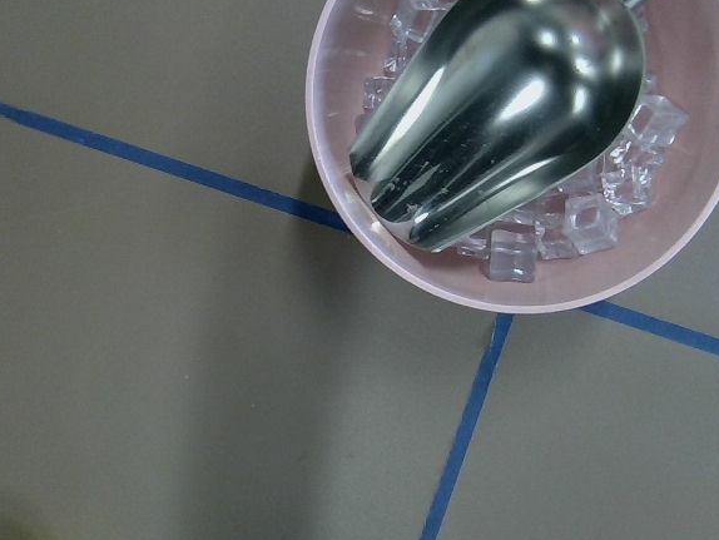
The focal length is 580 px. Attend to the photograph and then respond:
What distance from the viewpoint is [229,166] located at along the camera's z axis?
365 millimetres

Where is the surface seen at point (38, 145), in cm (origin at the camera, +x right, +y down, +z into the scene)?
(-20.4, -7.9, 37.1)

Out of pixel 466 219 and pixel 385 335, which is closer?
pixel 466 219

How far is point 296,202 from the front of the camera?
1.194ft

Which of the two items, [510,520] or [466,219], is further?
[510,520]

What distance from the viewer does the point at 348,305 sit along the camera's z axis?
1.196ft

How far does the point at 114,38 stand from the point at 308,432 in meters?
0.278

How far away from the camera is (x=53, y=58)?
1.209 ft

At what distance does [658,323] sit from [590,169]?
116 millimetres

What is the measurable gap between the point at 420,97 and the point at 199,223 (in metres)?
0.167

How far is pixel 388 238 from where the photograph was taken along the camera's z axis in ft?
0.970

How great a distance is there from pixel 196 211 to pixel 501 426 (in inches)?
9.24

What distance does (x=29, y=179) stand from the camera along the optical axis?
37.2 cm

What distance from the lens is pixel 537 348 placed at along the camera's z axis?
1.177 feet

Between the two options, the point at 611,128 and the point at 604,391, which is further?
the point at 604,391

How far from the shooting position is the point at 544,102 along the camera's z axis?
0.880 ft

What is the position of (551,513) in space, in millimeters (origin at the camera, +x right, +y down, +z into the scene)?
(120, 152, 362)

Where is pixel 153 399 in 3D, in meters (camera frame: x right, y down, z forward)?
(-0.131, 0.082, 0.374)

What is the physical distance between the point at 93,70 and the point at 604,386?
1.235ft

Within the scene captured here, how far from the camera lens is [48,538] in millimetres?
382

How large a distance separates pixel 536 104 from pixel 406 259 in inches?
3.76
